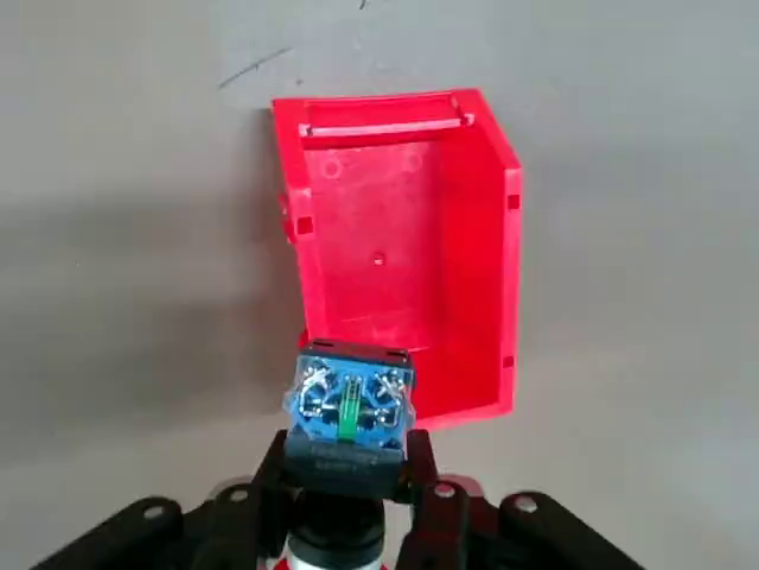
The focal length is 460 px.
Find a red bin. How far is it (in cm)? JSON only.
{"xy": [401, 201], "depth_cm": 28.2}
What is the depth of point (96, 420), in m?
0.281
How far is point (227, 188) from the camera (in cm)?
25.9
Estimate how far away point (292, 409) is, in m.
0.128
